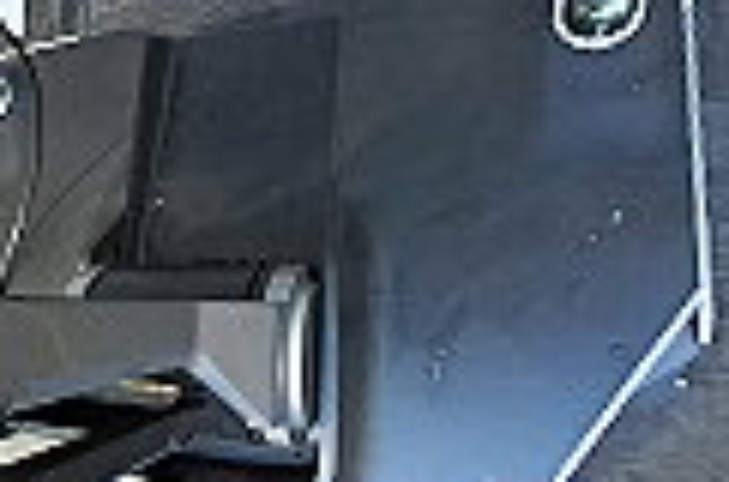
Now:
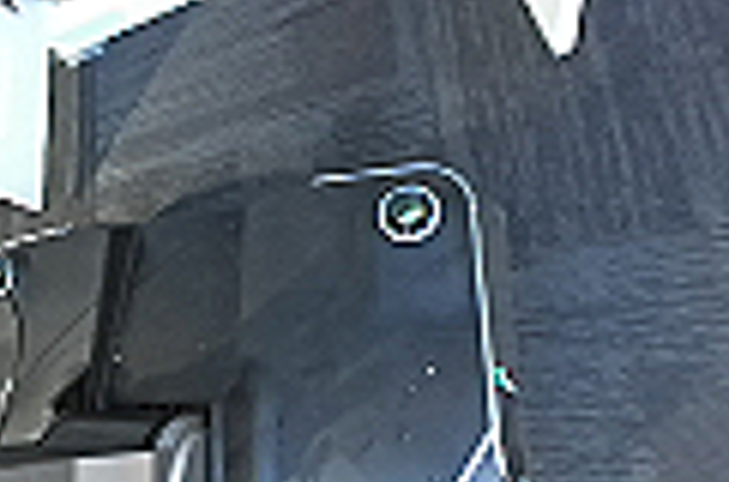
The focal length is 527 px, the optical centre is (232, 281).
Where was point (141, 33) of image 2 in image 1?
out of view
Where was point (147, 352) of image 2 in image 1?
[200, 197]
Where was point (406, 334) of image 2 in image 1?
[584, 170]
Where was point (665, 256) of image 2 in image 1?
out of view
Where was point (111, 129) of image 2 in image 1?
out of view
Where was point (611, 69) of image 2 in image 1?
out of view
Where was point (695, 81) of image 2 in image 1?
out of view
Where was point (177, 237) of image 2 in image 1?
[235, 54]
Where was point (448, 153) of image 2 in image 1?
out of view
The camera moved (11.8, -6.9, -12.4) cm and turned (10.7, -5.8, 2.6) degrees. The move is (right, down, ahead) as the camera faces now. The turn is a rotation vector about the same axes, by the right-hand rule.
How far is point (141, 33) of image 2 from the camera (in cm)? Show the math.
In image 1: out of view, so can't triangulate
Depth by eye ≈ 106.3 cm
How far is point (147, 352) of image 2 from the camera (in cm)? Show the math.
In image 1: (200, 197)
Lens distortion: small
Without the rotation = (200, 197) rotated by (-10.7, 5.8, -2.6) degrees = (252, 297)
Parallax in x = 252 - 147 = 105 px
Pixels from centre = 252 - 232 = 20 px
Depth = (focal length · move right - pixels from centre · move ahead) / parallax = (527 · 11.8 - 20 · (-12.4)) / 105 = (6218.6 - (-248)) / 105 = 6466.6 / 105 = 61.6 cm
